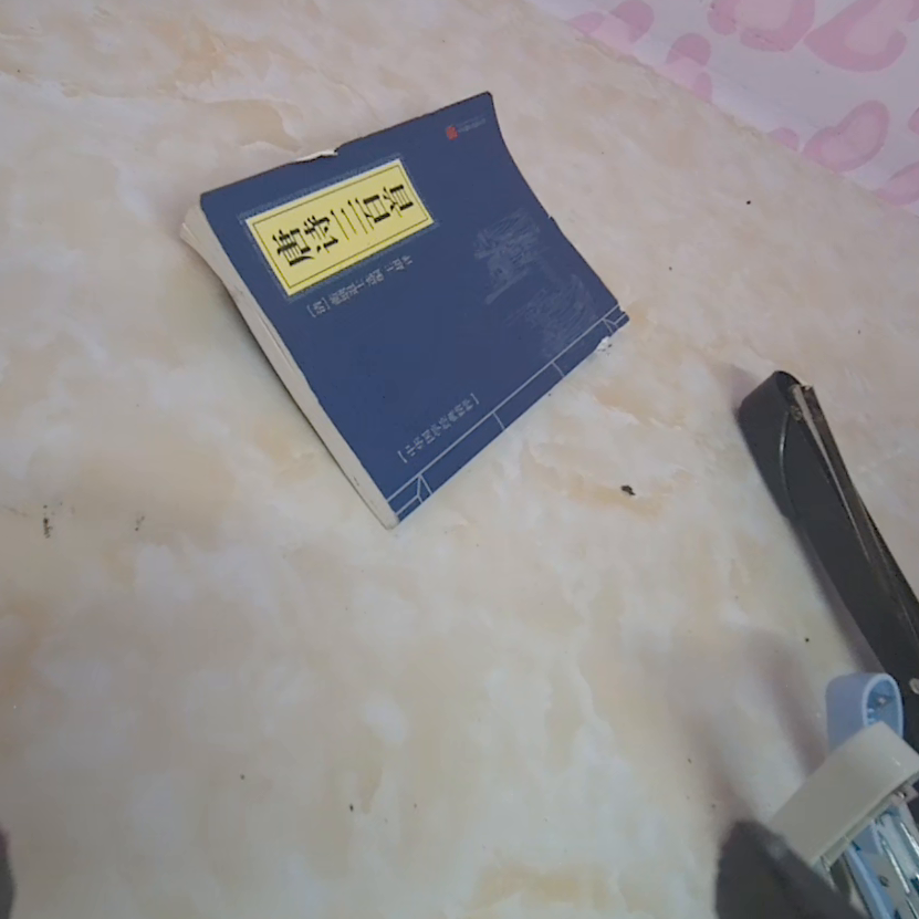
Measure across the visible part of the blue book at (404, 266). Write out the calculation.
Actual size: about 12.7 cm
Edges: (328, 153), (511, 423)
Size in the image = sqrt((511 - 328)^2 + (423 - 153)^2) = 326 px
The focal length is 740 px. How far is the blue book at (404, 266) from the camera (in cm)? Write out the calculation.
Distance = focal length * actual size / size in the image = 740 * 12.7 / 326 = 28.8 cm
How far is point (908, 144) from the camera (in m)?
0.606
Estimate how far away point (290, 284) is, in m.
0.273
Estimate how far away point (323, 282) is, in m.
0.283
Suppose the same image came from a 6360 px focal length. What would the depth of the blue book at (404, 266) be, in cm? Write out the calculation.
Distance = focal length * actual size / size in the image = 6360 * 12.7 / 326 = 247.8 cm
